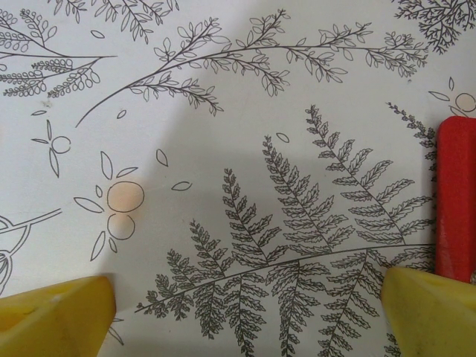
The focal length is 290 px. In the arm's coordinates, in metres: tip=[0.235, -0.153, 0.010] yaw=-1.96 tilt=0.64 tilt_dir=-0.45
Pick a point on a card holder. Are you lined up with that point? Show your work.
Card holder: at (455, 201)
Where the gripper would land if lowered vertically: (246, 284)
Error right in the image ~ 0.069 m
Error up in the image ~ 0.025 m
Image right, in the arm's axes = (cos(yaw), sin(yaw)) = (cos(-1.96), sin(-1.96)) = (-0.379, -0.925)
Image up, in the arm's axes = (-sin(yaw), cos(yaw)) = (0.925, -0.379)
Move = error right * image right + error up * image up = 0.069 * (-0.379, -0.925) + 0.025 * (0.925, -0.379) = (-0.003, -0.073) m
Target = tip + move = (0.235, -0.153) + (-0.003, -0.073) = (0.232, -0.226) m
Length of the move = sqrt((-0.003)**2 + (-0.073)**2) = 0.073 m
Lined up (within 0.02 m)? 0.073 >= 0.02, so no
